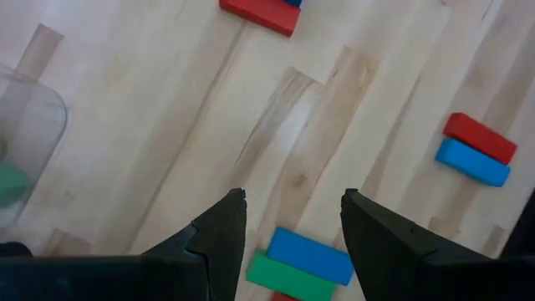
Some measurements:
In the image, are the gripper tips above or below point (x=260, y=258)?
above

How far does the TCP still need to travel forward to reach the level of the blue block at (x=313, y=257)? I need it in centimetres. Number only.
12.4

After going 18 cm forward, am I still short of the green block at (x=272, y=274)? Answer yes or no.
no

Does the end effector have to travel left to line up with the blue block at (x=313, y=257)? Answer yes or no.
no

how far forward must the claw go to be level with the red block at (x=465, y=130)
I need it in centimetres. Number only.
17.9

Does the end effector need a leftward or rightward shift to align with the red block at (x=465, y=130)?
right

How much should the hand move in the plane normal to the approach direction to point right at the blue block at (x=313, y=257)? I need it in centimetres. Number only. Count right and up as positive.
3.3, -13.7

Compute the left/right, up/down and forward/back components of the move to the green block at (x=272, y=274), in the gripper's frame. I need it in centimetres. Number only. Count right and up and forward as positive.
-0.8, -15.1, 11.6

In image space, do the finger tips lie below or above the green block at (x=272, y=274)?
above

